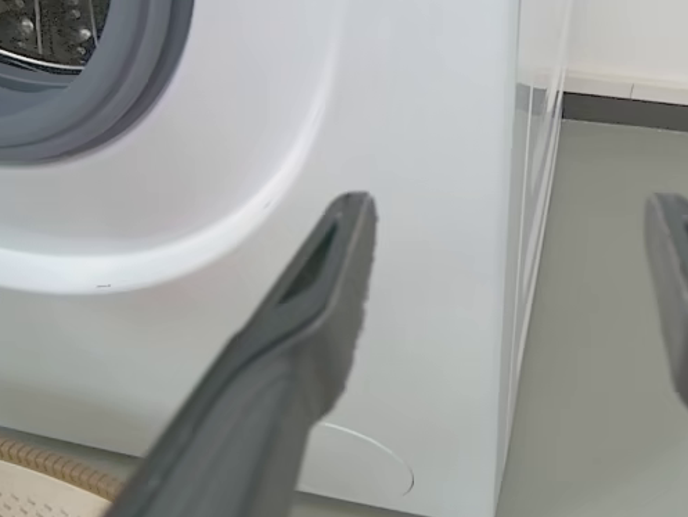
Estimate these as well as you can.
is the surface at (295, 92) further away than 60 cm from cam no
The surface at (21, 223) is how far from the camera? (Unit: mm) 457 mm
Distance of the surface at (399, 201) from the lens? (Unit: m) 0.312 m
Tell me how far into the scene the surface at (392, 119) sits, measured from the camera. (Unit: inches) 11.1 in
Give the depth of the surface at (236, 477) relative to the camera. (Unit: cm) 7.3 cm
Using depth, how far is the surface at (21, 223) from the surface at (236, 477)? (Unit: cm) 42.6 cm
